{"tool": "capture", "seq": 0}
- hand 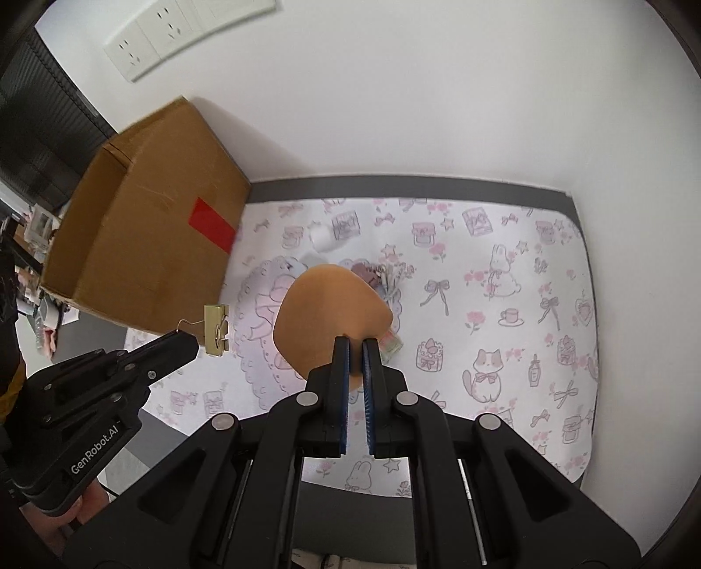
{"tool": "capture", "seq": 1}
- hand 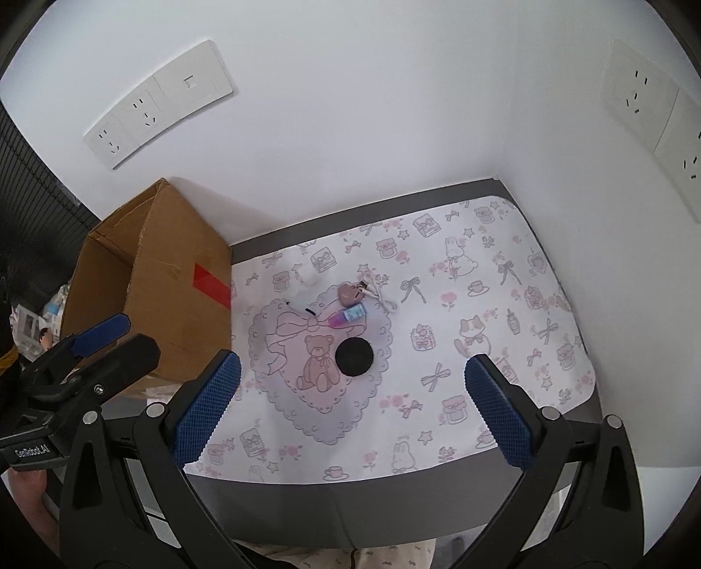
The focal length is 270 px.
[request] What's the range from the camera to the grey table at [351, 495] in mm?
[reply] By my estimate, the grey table at [351, 495] is 282 millimetres from the camera.
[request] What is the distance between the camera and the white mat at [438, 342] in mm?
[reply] The camera depth at the white mat at [438, 342] is 358 millimetres.
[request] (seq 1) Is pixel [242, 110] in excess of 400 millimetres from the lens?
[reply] no
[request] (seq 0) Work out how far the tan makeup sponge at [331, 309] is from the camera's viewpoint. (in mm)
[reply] The tan makeup sponge at [331, 309] appears at a camera distance of 129 millimetres.
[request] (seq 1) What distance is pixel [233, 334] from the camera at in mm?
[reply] From where the picture was taken, pixel [233, 334] is about 434 millimetres away.
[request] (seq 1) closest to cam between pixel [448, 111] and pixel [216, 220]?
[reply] From the camera's viewpoint, the closer of pixel [448, 111] and pixel [216, 220] is pixel [448, 111].
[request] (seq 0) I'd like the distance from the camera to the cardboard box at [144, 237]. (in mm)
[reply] The distance from the camera to the cardboard box at [144, 237] is 235 millimetres.
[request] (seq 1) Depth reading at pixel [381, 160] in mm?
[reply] Pixel [381, 160] lies at roughly 417 millimetres from the camera.
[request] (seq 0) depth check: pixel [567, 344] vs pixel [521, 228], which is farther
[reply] Between pixel [567, 344] and pixel [521, 228], the one lying at greater depth is pixel [521, 228].
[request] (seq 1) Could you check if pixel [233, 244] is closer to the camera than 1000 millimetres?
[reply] yes
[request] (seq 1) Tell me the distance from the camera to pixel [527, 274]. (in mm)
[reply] Along the camera's viewing axis, pixel [527, 274] is 368 millimetres out.
